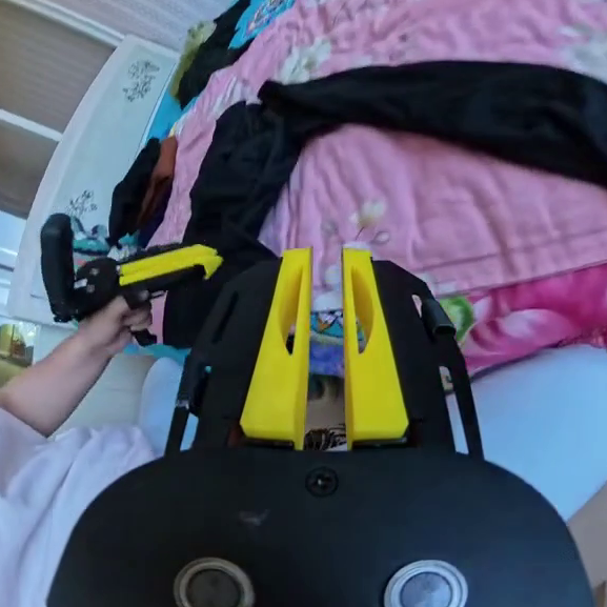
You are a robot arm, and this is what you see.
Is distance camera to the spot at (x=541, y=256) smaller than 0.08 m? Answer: No.
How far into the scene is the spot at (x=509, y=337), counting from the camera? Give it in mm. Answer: 217 mm.
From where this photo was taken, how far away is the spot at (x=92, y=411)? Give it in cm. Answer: 136.2 cm.
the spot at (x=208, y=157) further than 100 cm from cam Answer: No.
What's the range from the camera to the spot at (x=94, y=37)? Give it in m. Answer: 1.265 m.
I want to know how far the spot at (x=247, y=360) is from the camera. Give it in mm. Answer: 78 mm.
